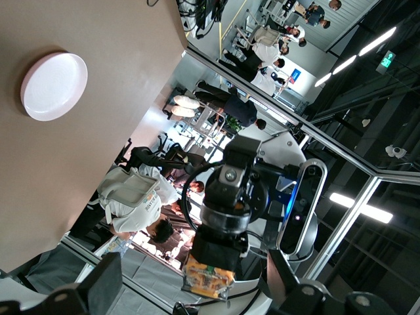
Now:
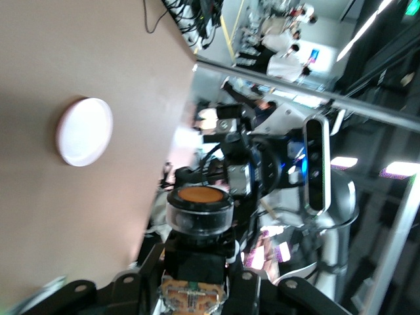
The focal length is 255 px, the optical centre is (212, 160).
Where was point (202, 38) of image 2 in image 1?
[198, 27]
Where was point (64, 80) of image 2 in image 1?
[46, 25]
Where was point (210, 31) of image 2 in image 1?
[208, 23]
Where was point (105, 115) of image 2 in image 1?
[80, 75]
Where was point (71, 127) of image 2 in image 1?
[41, 78]
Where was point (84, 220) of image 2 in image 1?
[28, 178]
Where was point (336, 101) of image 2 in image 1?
[304, 126]
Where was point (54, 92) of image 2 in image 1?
[31, 35]
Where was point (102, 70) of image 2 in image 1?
[90, 28]
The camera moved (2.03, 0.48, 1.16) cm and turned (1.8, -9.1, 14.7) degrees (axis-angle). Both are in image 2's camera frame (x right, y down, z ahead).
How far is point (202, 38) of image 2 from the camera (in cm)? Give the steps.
In image 1: (198, 27)
Lens distortion: small
Without the rotation = (198, 27) rotated by (-1.8, 9.1, -14.7) degrees = (206, 40)
Parallax in x = 206 - 202 = 4 px, too small to triangulate
Estimated depth ≈ 119.4 cm
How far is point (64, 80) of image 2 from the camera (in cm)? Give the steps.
In image 1: (46, 25)
Lens distortion: small
Without the rotation = (46, 25) rotated by (-1.8, 9.1, -14.7) degrees = (76, 83)
Parallax in x = 76 - 64 = 12 px
Pixels from centre = 76 - 212 = -136 px
Depth = (focal length * move right - pixels from centre * move ahead) / parallax = (255 * 2.03 - (-136) * 1.16) / 12 = (517.65 - (-157.76)) / 12 = 675.41 / 12 = 56.3 cm
